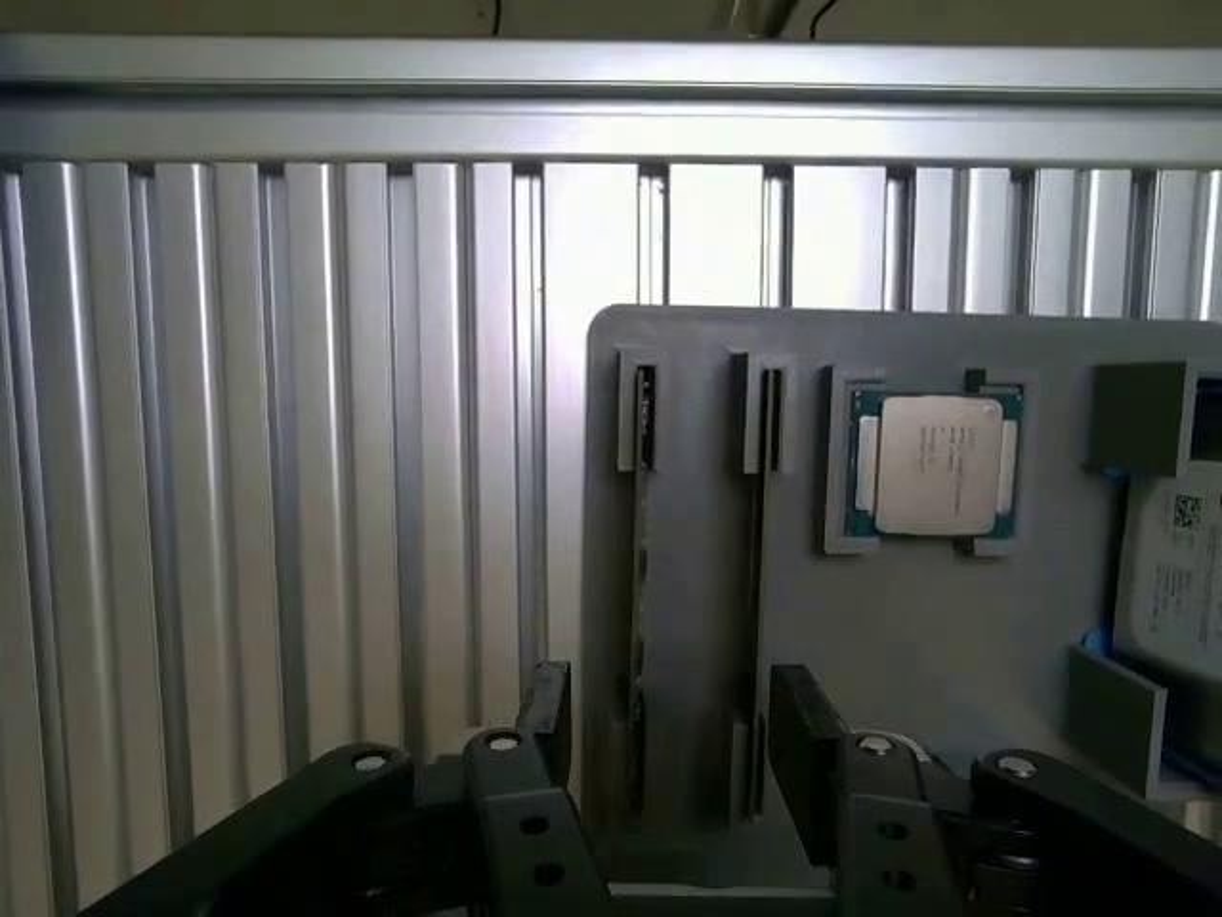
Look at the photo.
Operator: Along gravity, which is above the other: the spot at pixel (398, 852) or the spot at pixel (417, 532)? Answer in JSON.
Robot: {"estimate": "spot at pixel (398, 852)"}
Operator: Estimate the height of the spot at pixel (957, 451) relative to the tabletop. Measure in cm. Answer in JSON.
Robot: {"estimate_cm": 2}
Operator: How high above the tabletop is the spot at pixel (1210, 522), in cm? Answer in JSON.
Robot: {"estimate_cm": 5}
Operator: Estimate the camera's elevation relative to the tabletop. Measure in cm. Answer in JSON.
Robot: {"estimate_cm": 24}
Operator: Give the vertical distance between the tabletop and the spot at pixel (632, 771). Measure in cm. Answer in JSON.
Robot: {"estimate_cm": 2}
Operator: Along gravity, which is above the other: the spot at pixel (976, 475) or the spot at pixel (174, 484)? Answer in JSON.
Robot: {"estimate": "spot at pixel (976, 475)"}
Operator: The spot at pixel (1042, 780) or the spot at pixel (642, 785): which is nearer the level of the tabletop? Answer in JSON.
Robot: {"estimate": "spot at pixel (642, 785)"}
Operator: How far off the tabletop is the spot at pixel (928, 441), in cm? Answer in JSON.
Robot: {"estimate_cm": 2}
